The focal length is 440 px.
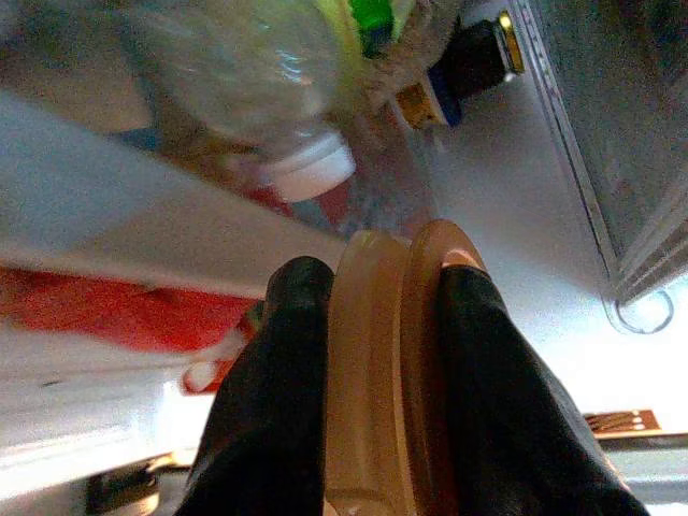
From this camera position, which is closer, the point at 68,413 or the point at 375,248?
the point at 375,248

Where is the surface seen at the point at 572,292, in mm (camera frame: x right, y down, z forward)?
(237, 37, 461)

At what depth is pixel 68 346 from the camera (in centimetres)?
26.8

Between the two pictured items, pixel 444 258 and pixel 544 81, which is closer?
pixel 444 258

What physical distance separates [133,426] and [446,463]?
2.189ft

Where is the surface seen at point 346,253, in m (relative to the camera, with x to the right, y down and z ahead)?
(0.000, -0.001, 0.092)

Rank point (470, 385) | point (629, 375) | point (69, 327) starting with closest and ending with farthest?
point (470, 385)
point (69, 327)
point (629, 375)

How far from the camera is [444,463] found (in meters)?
0.07

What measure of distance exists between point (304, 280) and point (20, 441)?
1.882 feet

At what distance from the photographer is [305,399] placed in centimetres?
5.8

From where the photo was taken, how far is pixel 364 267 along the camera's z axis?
85 millimetres

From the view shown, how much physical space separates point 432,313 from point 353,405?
0.02m

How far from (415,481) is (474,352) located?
0.82 inches

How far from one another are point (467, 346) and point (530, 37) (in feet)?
1.94

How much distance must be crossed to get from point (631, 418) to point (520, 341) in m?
0.48

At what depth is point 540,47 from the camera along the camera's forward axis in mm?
531

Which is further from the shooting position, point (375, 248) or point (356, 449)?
point (375, 248)

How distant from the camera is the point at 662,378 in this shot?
429 mm

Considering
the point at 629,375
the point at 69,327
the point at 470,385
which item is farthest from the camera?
the point at 629,375

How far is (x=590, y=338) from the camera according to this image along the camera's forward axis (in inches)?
17.89

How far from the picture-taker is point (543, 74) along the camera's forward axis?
0.54m

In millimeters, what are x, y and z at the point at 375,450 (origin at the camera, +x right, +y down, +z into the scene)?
(4, 29, 67)

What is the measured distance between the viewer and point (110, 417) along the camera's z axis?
0.59 m
